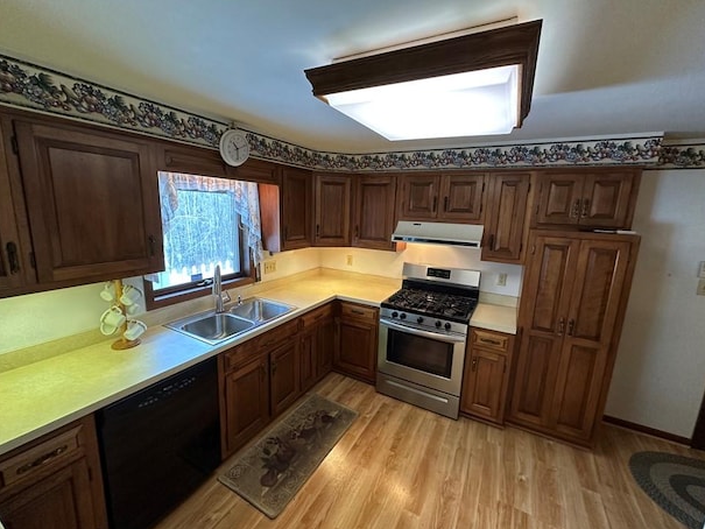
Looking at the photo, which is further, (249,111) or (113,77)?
(249,111)

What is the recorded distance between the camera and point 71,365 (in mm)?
1557

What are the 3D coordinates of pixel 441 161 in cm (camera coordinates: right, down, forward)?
(77, -90, 262)

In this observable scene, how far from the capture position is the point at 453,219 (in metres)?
2.64

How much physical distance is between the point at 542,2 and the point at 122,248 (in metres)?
2.01

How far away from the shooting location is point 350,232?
3.11 m

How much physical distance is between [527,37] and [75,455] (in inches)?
88.2

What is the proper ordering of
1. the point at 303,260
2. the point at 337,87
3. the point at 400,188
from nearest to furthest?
the point at 337,87 → the point at 400,188 → the point at 303,260

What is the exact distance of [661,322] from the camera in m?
2.32

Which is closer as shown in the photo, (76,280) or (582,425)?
(76,280)

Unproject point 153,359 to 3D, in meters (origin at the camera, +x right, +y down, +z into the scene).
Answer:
(-1.10, 0.52, 1.66)

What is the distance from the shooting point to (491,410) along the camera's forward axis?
2.48 metres

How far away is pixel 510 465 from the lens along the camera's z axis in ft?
7.02

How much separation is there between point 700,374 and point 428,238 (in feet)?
7.35

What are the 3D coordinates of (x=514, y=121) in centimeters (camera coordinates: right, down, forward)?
(70, -62, 130)

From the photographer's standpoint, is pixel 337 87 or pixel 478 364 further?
pixel 478 364

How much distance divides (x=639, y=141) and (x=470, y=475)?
248 centimetres

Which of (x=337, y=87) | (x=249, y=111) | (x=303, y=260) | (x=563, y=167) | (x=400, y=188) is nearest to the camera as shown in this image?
(x=337, y=87)

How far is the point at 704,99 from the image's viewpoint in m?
1.39

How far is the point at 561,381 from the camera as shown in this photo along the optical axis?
2.28 meters

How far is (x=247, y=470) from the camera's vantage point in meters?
2.03

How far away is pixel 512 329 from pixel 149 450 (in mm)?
2430

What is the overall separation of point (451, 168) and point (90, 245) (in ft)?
8.32
